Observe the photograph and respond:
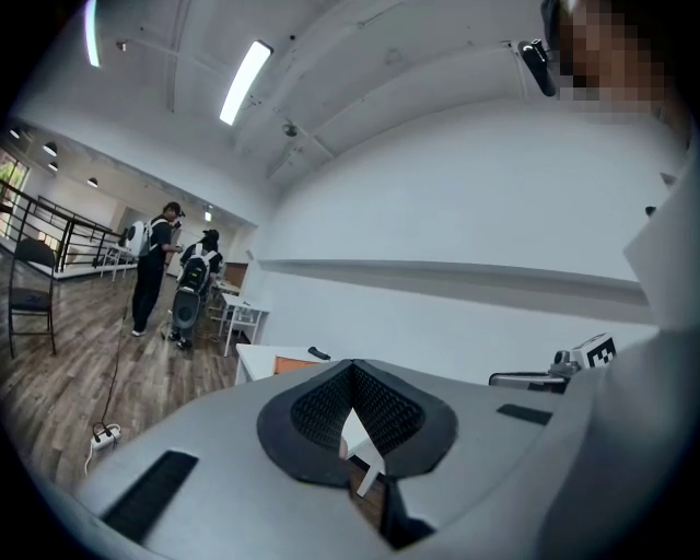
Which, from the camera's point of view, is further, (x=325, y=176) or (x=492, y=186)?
(x=325, y=176)

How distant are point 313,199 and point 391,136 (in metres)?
1.193

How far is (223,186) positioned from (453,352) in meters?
3.781

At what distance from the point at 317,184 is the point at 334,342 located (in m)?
2.022

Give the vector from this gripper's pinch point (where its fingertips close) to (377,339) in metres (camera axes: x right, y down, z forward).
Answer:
(0.169, 0.360, 0.971)

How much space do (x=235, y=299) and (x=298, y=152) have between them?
2.405 meters

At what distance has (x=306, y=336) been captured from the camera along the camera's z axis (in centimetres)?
155.5

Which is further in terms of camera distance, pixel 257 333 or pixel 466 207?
pixel 257 333

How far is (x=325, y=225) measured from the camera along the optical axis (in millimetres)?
1603

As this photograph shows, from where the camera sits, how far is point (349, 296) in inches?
53.09

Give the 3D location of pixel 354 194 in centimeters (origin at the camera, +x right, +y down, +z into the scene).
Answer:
(2.8, -80.6, 145.4)

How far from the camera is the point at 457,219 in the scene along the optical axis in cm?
79.8

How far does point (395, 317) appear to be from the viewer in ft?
3.442

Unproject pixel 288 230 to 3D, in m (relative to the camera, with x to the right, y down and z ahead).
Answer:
(-0.902, -0.697, 2.199)

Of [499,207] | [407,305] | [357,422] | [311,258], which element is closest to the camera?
[357,422]

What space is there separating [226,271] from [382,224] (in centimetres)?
673.5

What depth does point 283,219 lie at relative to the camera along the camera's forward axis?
2470mm

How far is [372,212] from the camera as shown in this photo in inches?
48.49

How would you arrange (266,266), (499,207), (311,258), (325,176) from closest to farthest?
1. (499,207)
2. (311,258)
3. (325,176)
4. (266,266)

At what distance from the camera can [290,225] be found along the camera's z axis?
2.202 m

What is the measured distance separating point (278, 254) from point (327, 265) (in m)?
0.950

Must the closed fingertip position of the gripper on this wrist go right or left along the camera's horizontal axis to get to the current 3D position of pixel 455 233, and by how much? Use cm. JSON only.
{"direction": "right", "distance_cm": 55.1}

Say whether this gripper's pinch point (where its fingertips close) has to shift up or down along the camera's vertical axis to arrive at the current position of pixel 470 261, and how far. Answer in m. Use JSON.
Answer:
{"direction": "up", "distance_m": 0.138}

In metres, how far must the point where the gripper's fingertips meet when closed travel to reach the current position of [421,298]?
0.963

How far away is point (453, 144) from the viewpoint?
0.910 metres

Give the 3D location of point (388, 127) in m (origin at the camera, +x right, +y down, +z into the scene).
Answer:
(0.417, -1.722, 1.450)
